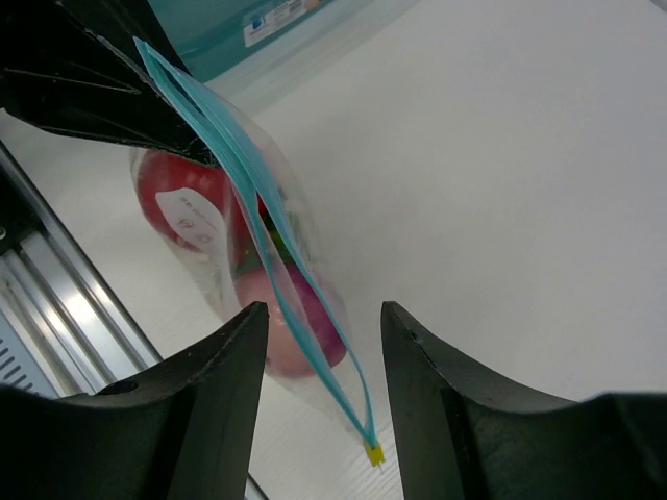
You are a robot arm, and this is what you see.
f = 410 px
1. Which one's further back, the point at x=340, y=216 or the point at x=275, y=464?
the point at x=340, y=216
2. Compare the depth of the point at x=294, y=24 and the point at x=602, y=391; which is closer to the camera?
the point at x=602, y=391
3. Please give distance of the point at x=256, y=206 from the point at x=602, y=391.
roughly 0.402 metres
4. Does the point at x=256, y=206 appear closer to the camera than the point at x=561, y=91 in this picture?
yes
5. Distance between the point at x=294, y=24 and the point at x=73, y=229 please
roughly 0.332 metres
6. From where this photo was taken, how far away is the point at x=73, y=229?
roughly 0.419 metres
